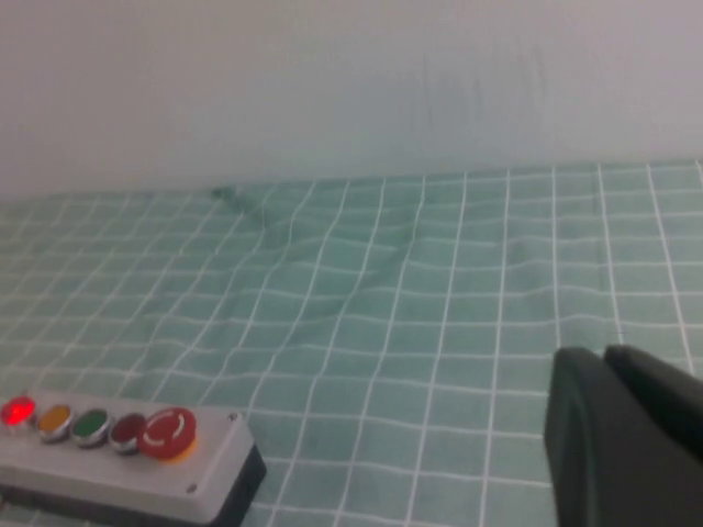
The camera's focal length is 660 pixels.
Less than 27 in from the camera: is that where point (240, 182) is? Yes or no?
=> No
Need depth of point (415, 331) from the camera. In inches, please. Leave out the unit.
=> 23.1
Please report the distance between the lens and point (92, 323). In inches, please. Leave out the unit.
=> 27.7
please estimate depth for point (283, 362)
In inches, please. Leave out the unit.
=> 22.8
